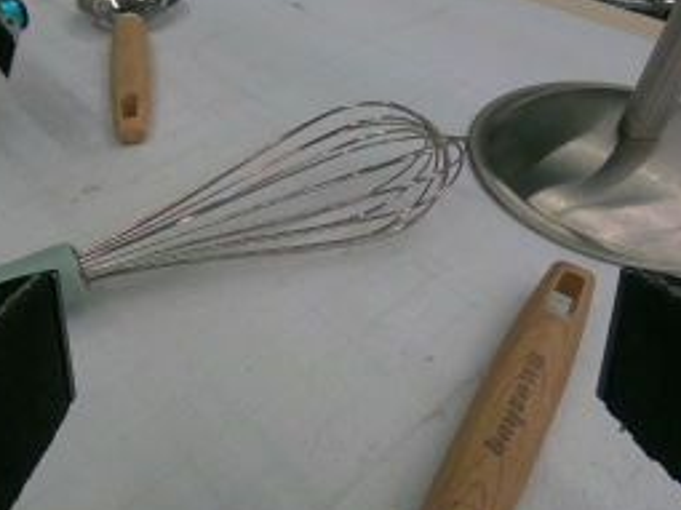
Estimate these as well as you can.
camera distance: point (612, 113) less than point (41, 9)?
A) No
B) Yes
B
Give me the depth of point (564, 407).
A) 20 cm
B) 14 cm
A
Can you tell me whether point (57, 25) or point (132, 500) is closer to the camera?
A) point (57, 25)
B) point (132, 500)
B
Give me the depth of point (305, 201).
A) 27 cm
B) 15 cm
A
